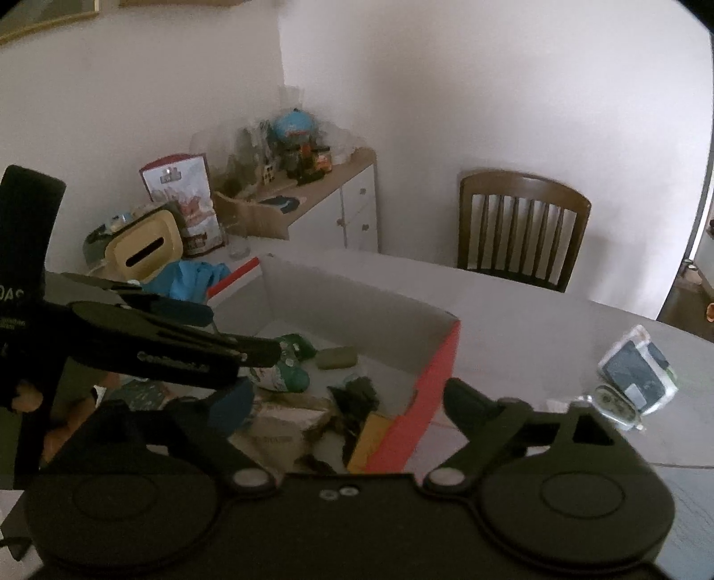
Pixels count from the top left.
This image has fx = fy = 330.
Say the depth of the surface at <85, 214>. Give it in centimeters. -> 53.5 centimeters
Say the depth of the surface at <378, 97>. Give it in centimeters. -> 97.8 centimeters
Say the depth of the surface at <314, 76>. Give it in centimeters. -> 99.9 centimeters
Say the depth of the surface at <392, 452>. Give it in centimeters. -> 23.5 centimeters
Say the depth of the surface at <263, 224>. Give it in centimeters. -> 71.1 centimeters
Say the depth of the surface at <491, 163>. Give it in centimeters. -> 96.8 centimeters
